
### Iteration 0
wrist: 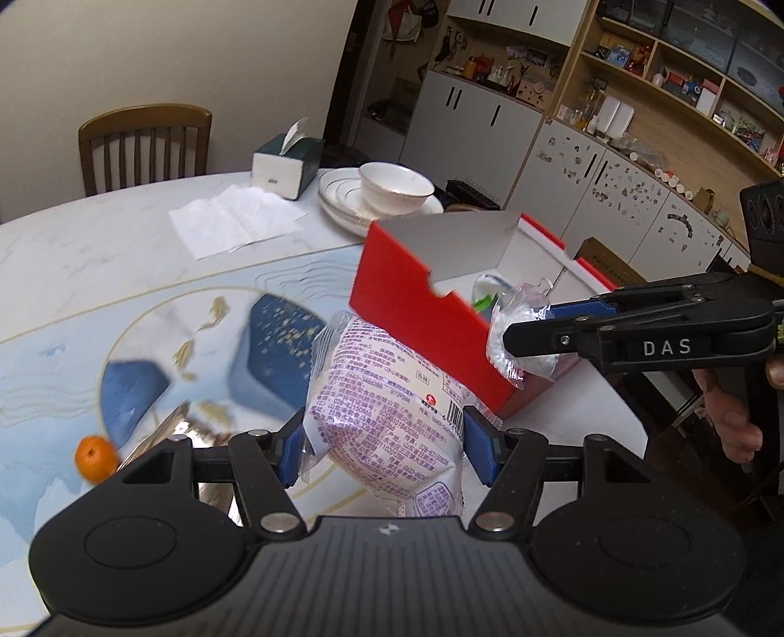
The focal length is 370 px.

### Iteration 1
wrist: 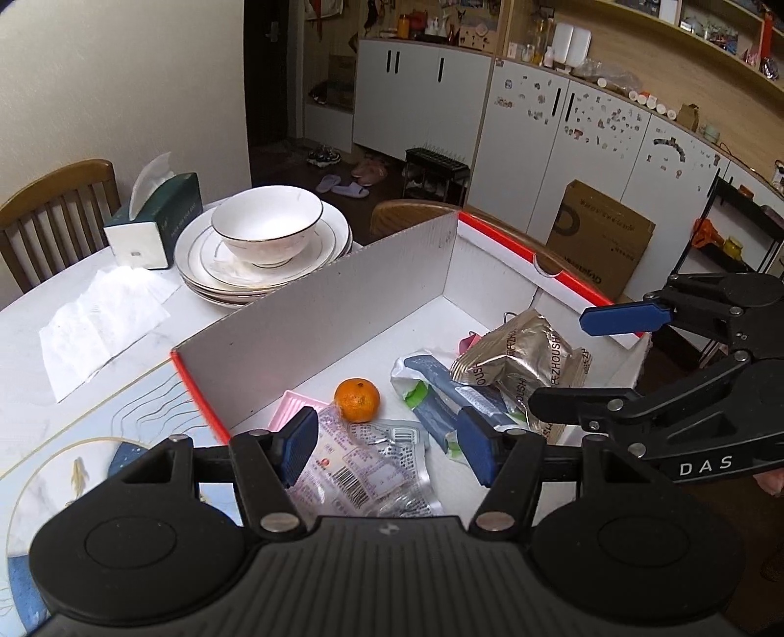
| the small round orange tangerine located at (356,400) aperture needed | 0.037 m. |
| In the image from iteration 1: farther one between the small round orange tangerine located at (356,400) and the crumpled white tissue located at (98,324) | The crumpled white tissue. |
